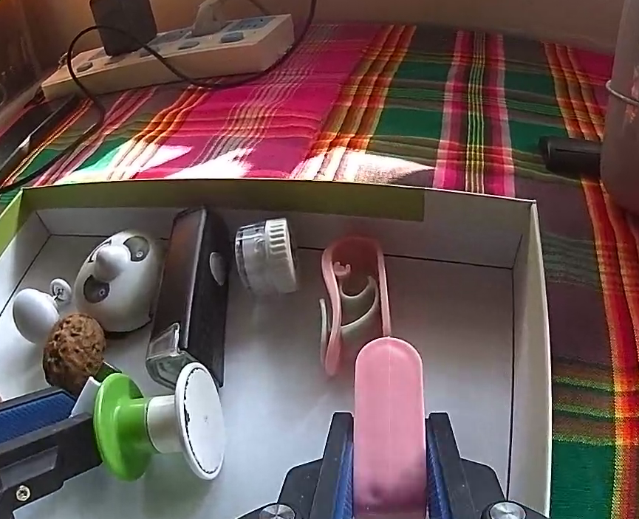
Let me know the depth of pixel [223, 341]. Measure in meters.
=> 0.156
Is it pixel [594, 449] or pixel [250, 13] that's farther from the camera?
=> pixel [250, 13]
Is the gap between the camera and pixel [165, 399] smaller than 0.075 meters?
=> no
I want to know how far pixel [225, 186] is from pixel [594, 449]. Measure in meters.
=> 0.158
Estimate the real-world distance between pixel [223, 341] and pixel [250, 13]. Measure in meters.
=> 0.367
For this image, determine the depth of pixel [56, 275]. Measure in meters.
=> 0.201
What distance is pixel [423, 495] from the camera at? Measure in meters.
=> 0.092
